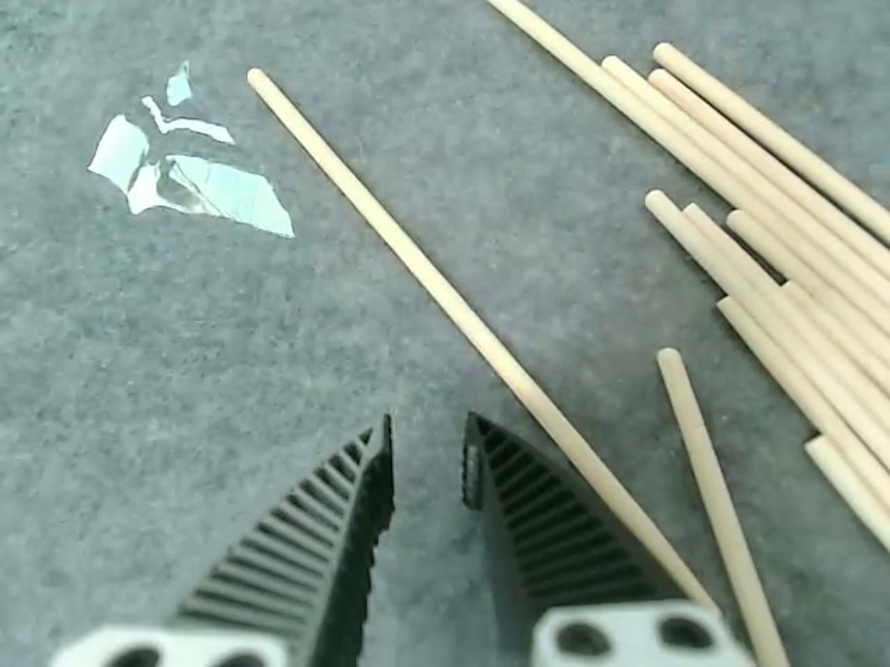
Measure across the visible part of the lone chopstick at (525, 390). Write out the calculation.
Real size ≈ 19.5 cm
Endpoints: (252, 68), (711, 608)
Size in pixels = √((711 − 252)² + (608 − 68)²) = 709 px
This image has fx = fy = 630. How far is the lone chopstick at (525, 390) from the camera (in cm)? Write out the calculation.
Depth = focal length × real size ÷ size in pixels = 630 × 19.5 ÷ 709 = 17.3 cm
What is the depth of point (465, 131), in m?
0.19
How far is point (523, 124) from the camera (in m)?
0.19
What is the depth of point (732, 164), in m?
0.17
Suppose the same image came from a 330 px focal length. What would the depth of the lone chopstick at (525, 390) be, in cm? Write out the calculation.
Depth = focal length × real size ÷ size in pixels = 330 × 19.5 ÷ 709 = 9.1 cm
